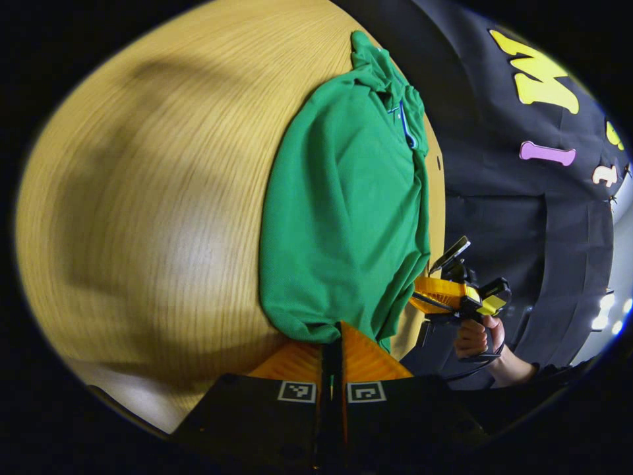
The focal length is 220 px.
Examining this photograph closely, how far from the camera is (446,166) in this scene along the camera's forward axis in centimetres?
72.5

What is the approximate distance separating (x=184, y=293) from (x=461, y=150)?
882mm

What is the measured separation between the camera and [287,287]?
10.7 cm

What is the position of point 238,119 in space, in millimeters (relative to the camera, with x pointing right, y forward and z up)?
(-40, 83, 65)

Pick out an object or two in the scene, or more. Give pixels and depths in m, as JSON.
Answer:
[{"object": "round light-wood table", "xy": [165, 198], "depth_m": 0.065}]

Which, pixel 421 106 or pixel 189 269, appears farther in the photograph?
pixel 421 106

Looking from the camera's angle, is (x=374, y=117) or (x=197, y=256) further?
(x=374, y=117)

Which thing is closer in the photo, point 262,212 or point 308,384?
point 308,384

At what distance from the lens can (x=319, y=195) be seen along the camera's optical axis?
0.12 metres

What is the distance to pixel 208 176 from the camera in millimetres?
78

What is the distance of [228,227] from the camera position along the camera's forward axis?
87 mm

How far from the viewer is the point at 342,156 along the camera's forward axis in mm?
134

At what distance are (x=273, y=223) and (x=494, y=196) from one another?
1146 mm

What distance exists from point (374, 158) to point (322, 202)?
9.3 cm

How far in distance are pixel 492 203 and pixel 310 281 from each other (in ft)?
3.72

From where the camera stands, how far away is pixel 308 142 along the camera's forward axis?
4.45 inches

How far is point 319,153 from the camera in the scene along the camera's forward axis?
11.3cm

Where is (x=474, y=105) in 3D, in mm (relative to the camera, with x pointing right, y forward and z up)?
(423, 346, 425)
